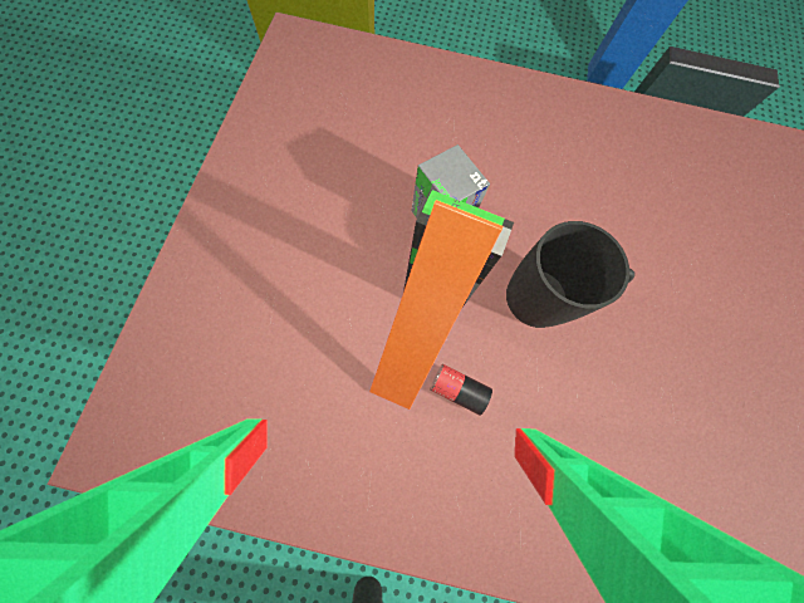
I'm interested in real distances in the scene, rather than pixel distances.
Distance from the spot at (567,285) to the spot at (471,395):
8in
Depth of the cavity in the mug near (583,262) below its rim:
4in
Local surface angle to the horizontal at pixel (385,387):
59°
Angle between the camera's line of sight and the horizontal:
72°
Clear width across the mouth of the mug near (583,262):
3in
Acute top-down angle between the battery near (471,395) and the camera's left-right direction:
26°
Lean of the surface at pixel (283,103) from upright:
90°
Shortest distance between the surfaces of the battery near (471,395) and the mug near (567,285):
4in
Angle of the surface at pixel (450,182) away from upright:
90°
